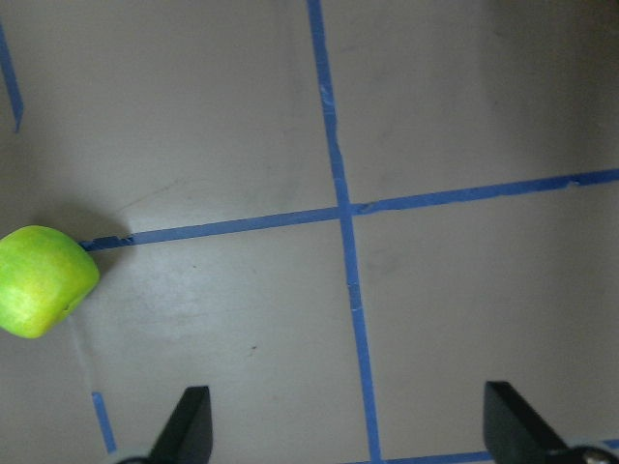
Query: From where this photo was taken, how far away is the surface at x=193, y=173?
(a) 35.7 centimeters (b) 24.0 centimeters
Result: a
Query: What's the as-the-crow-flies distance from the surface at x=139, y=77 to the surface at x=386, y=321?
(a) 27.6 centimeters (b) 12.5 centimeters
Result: a
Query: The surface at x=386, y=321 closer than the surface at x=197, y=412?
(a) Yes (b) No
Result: b
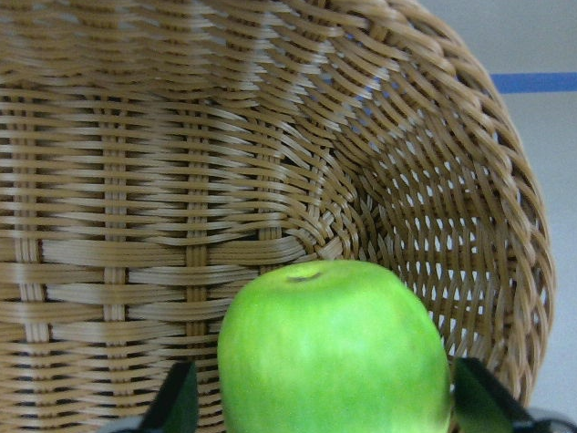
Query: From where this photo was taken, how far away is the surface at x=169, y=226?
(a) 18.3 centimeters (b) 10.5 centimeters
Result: a
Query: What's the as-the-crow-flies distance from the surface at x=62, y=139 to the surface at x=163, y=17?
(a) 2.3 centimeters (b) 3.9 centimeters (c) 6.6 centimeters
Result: c
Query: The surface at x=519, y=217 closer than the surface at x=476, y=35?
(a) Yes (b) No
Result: a
